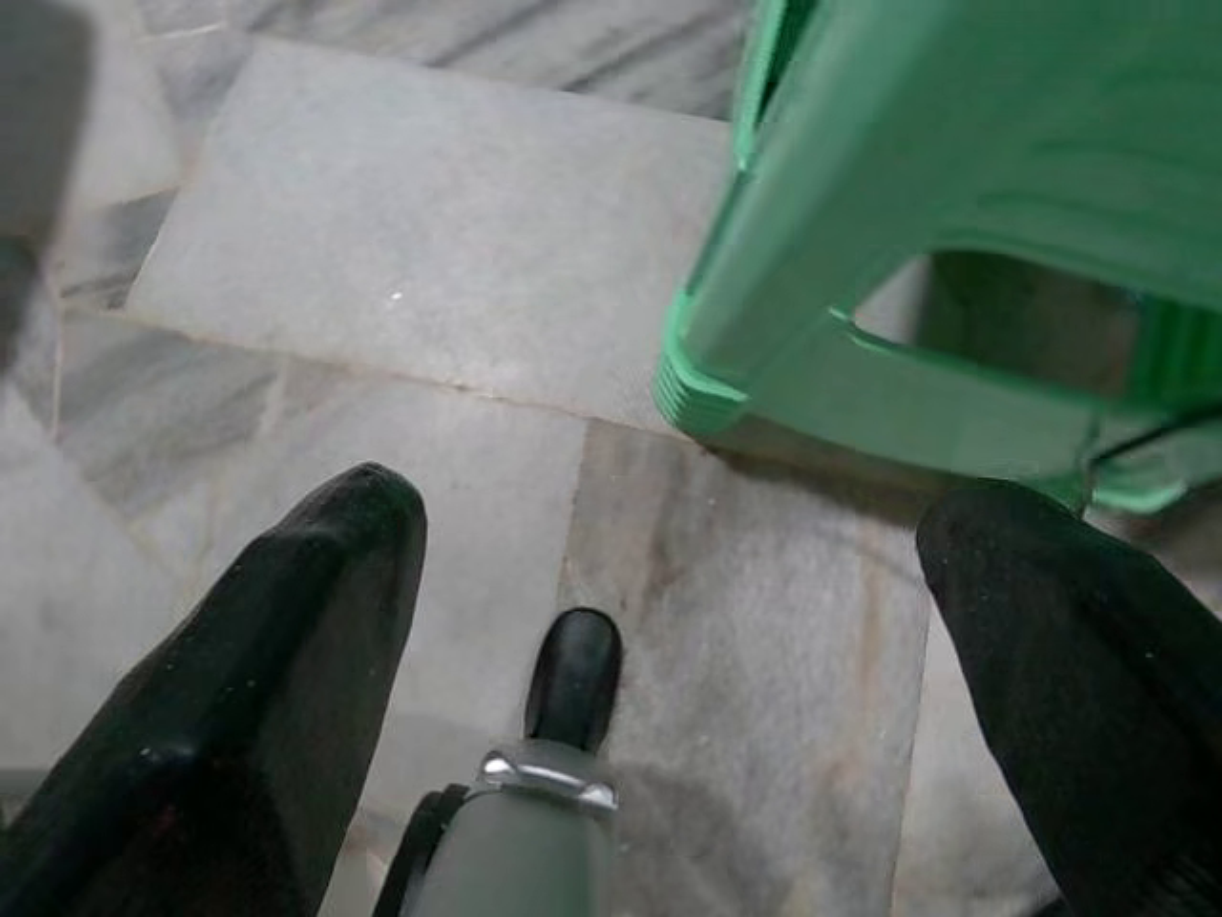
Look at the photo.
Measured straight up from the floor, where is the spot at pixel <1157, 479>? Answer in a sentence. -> Its height is 17.2 cm.
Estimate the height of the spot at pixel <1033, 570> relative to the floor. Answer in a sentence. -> It's 59.6 cm up.
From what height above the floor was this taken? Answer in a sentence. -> The camera is at 67.4 cm.
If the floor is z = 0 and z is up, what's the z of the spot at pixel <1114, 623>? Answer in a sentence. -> It's 60.6 cm up.
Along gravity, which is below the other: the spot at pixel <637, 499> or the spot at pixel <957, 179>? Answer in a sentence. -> The spot at pixel <637, 499> is lower.
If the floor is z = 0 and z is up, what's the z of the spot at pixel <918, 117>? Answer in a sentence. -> Its height is 46.0 cm.
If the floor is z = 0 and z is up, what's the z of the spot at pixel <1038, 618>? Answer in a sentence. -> Its height is 59.6 cm.
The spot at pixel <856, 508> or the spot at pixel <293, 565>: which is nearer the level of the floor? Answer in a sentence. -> It's the spot at pixel <856, 508>.
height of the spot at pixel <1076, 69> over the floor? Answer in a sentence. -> It's 49.3 cm up.
